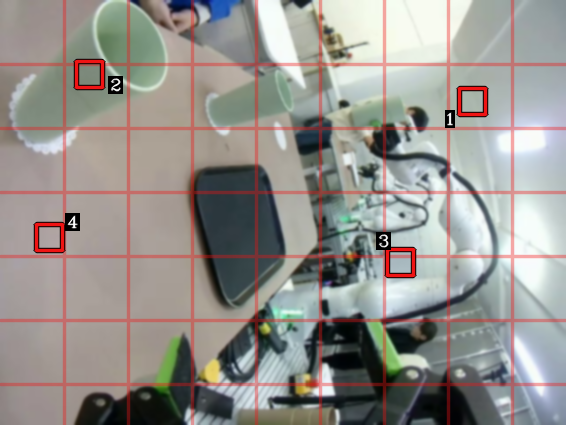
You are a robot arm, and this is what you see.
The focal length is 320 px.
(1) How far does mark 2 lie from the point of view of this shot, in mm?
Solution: About 183mm.
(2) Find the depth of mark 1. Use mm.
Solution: About 3252mm from the camera.
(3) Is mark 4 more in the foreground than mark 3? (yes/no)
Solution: yes
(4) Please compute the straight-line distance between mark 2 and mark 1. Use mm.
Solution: Approximately 4176mm.
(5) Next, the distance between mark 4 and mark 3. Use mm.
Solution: Best guess: 2592mm.
